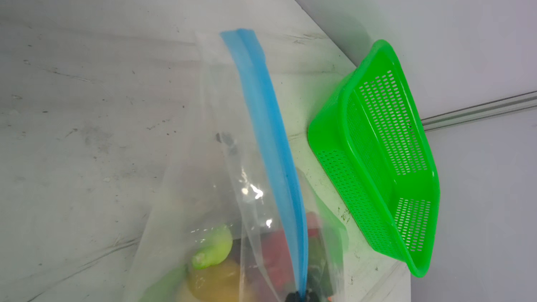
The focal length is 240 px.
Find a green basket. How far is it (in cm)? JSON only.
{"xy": [365, 134], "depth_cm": 53.7}
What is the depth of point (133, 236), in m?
0.216
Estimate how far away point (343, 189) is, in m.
0.411
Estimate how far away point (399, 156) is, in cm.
57.8
